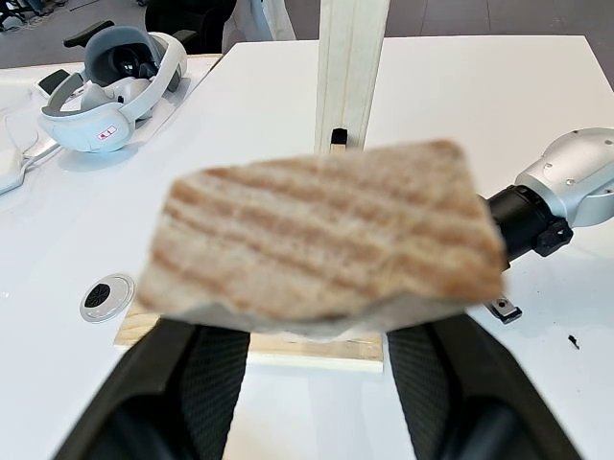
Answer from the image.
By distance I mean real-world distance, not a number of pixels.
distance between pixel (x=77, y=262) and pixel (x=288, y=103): 342 mm
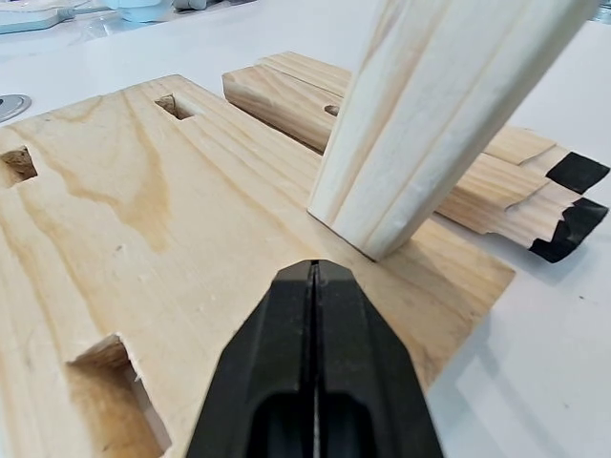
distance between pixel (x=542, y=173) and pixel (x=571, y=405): 113 mm
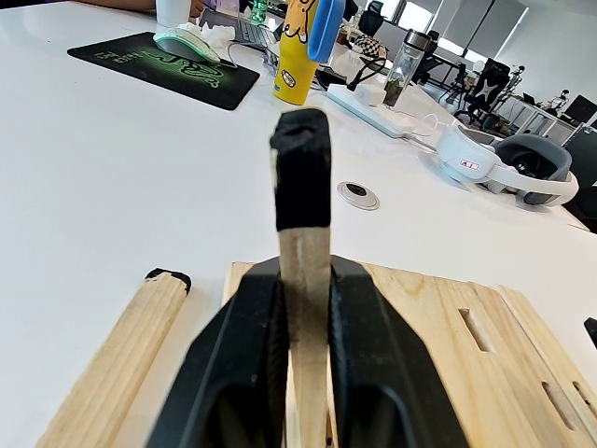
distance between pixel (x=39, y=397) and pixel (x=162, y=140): 266 mm
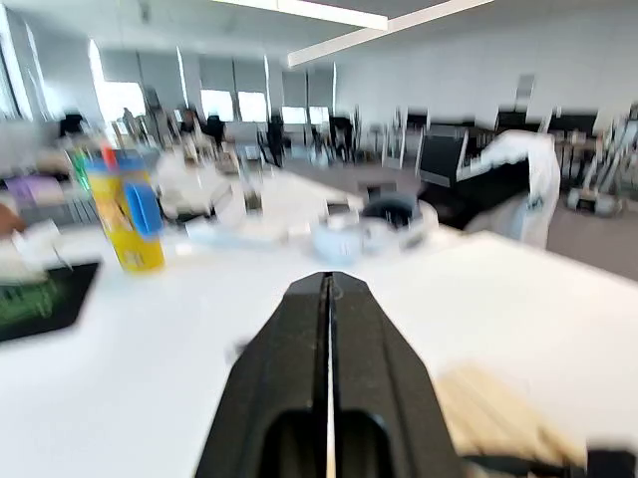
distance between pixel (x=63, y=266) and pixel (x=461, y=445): 567 mm
